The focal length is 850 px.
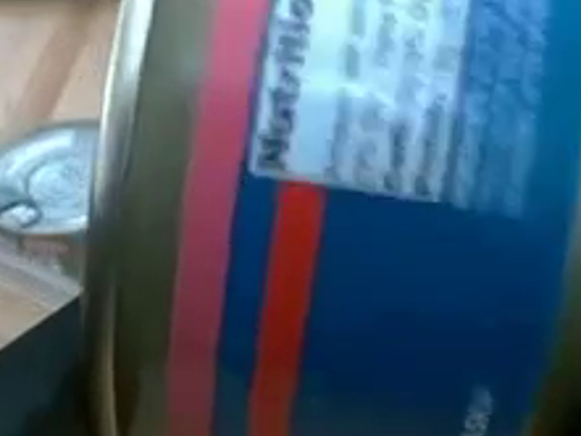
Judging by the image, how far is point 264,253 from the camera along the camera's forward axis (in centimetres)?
7.1

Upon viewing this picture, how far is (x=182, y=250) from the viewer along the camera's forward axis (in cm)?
7.2

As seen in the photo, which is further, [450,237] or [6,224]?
[6,224]

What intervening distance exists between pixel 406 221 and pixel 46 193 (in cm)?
31.5

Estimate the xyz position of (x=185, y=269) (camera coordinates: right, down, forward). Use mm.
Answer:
(-9, 4, 72)

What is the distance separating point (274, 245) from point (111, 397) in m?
0.02

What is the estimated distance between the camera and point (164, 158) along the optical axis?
7.0 centimetres

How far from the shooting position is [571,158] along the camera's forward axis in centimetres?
7.1

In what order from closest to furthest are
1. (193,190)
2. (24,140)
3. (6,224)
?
(193,190) < (6,224) < (24,140)

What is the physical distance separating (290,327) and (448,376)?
0.56 inches

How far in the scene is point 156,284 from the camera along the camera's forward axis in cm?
7.3

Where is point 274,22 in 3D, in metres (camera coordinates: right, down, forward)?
(-0.001, -0.016, 0.071)

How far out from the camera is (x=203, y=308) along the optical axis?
0.240 ft

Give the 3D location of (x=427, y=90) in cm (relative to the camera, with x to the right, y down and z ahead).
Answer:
(1.1, -1.1, 7.1)

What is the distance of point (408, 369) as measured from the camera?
75 millimetres

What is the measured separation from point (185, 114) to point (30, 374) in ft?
0.10

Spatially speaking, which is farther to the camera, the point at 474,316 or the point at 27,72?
the point at 27,72

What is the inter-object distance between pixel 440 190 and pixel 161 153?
0.02 m

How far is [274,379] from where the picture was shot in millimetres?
76

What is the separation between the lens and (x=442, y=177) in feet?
0.23

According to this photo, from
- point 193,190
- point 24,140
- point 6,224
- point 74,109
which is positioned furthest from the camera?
point 74,109

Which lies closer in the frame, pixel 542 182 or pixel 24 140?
pixel 542 182
